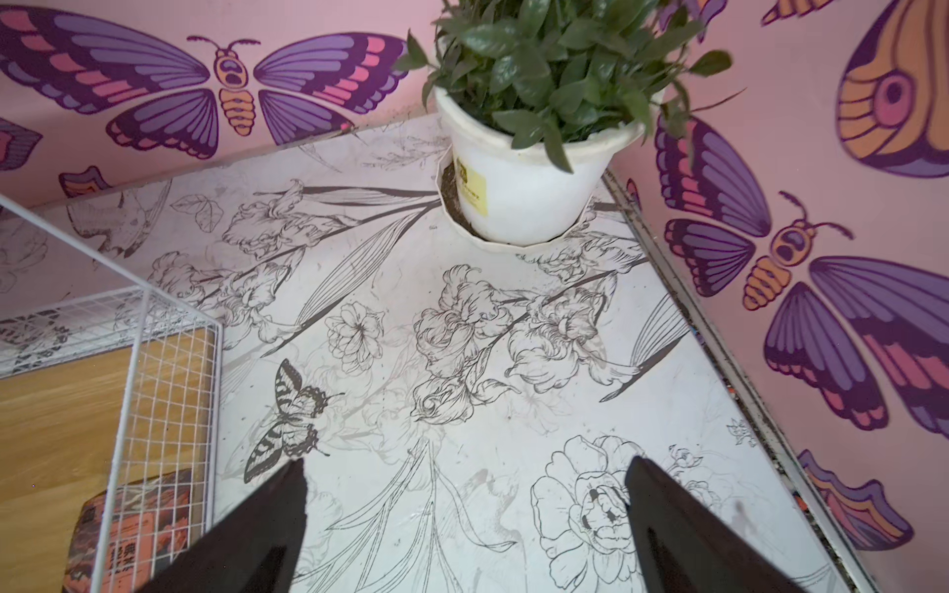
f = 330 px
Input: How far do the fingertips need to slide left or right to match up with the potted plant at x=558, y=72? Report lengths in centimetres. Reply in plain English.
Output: From here, 5.1 cm right.
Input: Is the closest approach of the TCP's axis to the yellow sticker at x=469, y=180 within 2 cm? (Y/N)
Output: N
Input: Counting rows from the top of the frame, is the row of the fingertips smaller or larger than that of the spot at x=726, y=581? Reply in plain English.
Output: The row number is smaller for the fingertips.
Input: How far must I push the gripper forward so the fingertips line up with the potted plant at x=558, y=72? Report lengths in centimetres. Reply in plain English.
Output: I'd say 16.3 cm.
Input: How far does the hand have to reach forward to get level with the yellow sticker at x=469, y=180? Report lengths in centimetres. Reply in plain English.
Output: Roughly 22.8 cm ahead of the tips.
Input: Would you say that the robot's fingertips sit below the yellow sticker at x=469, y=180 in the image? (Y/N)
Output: Y.
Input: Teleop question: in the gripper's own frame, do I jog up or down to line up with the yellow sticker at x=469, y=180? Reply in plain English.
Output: The gripper should go up.
